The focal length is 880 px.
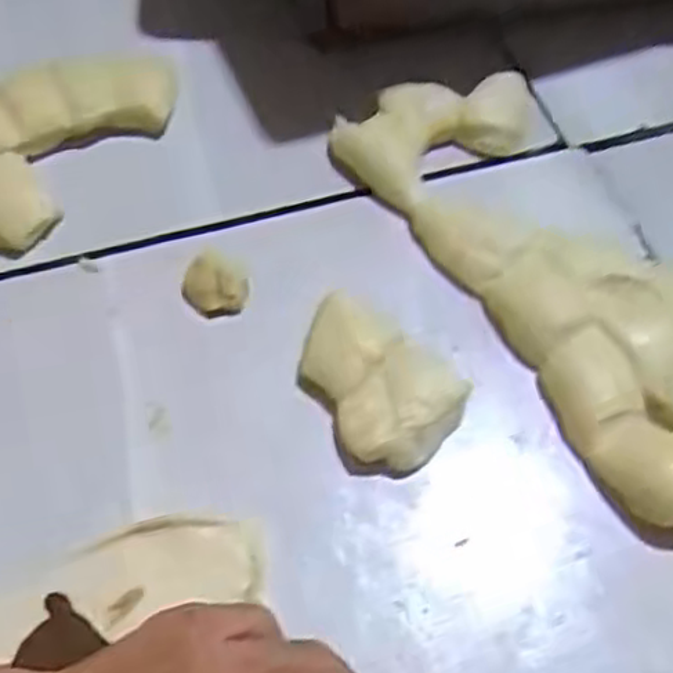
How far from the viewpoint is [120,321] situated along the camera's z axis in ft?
1.45

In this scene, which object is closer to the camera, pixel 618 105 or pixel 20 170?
pixel 20 170

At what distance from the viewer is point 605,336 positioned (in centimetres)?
42.7

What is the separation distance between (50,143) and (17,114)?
2.4 cm

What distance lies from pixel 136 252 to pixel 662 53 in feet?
1.19

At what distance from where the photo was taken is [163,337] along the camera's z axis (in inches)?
17.46

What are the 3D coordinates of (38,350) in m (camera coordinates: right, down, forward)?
(-0.151, 0.007, 0.443)

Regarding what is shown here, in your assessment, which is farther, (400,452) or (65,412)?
(65,412)

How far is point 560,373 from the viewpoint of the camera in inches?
16.70

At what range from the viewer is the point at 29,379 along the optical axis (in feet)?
1.46

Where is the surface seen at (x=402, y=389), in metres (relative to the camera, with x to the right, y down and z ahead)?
(0.031, 0.024, 0.409)

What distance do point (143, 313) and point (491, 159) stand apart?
0.22m

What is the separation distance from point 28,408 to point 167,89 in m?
0.19

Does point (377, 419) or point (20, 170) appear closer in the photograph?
point (377, 419)

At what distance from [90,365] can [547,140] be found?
292mm

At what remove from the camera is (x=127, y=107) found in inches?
19.11

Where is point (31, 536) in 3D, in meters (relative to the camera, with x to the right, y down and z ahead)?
(-0.158, 0.103, 0.452)

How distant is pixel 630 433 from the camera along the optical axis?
408 mm

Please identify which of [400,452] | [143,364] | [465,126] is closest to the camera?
[400,452]

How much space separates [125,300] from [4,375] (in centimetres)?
7.1

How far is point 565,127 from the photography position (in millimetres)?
525

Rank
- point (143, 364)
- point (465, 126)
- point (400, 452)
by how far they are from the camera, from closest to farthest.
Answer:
point (400, 452)
point (143, 364)
point (465, 126)

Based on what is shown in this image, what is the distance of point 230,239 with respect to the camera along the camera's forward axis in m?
0.47
